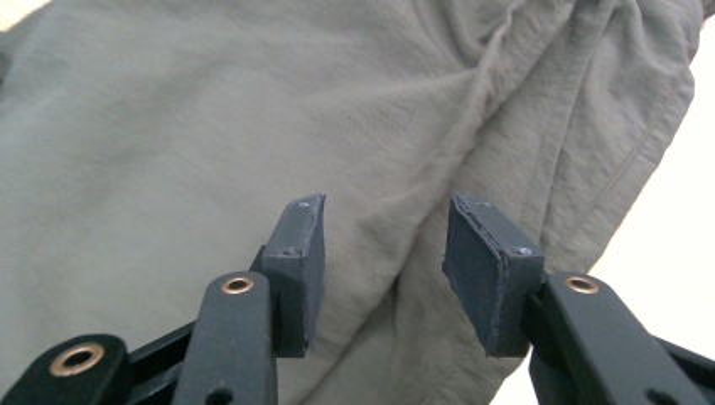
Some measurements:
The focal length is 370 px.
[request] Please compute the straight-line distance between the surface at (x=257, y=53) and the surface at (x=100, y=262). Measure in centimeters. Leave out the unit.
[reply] 10.9
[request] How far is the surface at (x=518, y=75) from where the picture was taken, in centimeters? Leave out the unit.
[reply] 15.5
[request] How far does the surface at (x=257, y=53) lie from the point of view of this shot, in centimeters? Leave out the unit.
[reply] 17.0
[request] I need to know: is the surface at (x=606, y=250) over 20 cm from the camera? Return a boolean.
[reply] False
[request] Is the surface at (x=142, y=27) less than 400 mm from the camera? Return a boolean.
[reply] True
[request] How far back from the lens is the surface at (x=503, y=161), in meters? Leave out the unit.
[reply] 0.137
